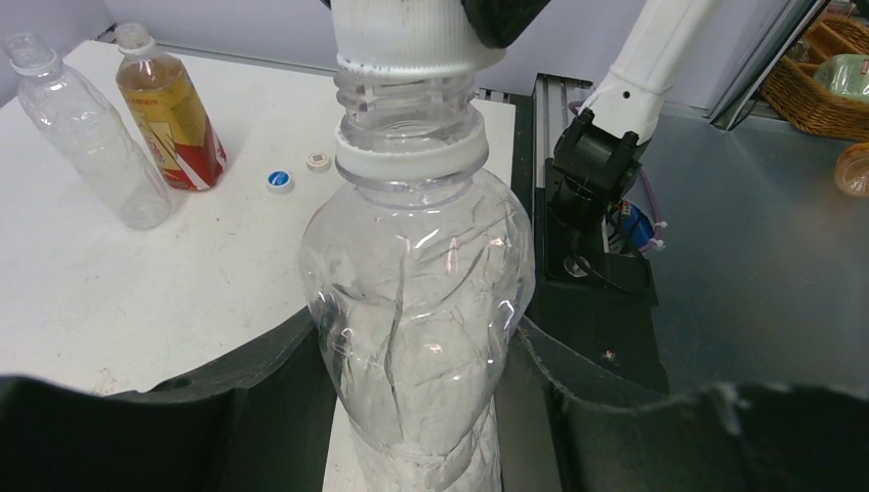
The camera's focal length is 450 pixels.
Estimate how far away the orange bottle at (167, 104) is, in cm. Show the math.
Actual size ≈ 6.9 cm
Edge pixels: (134, 121), (196, 90)
Size in the image = √((196 - 134)² + (121 - 90)²) = 69 px
Distance from the camera = focal length · actual size / size in the image = 450 · 6.9 / 69 = 45.0 cm
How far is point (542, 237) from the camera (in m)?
0.529
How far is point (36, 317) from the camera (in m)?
0.426
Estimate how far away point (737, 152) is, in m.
0.666
